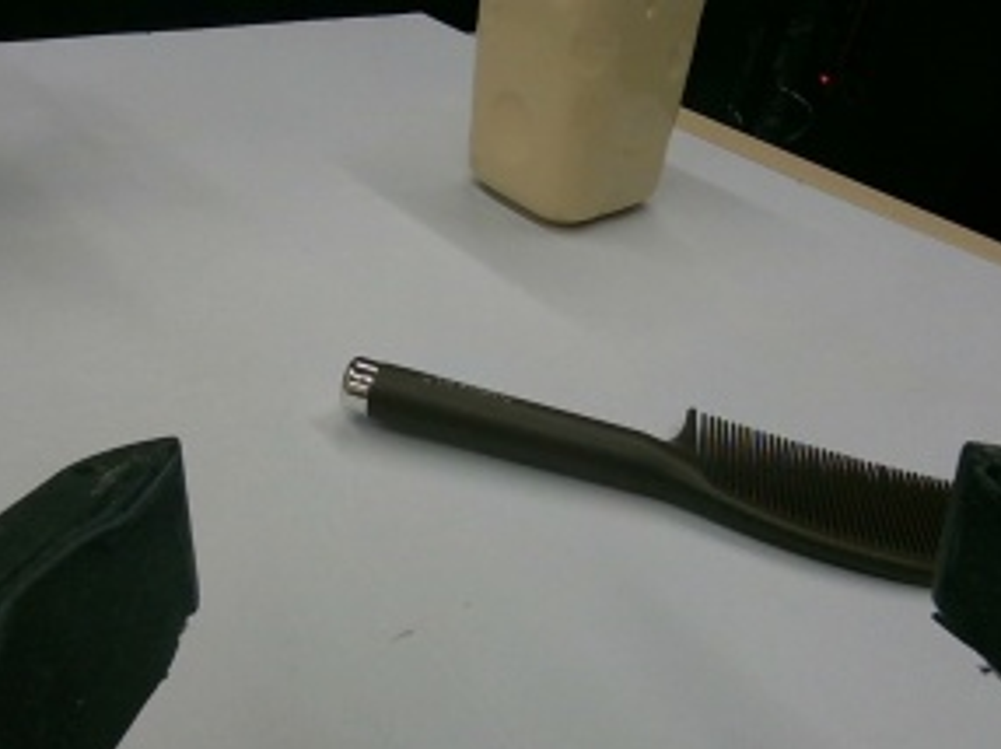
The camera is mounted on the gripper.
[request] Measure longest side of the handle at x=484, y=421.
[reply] 113 mm.
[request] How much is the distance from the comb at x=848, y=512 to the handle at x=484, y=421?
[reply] 115 mm.
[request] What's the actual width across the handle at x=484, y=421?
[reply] 19 mm.
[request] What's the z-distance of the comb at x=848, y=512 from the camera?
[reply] 231 mm.
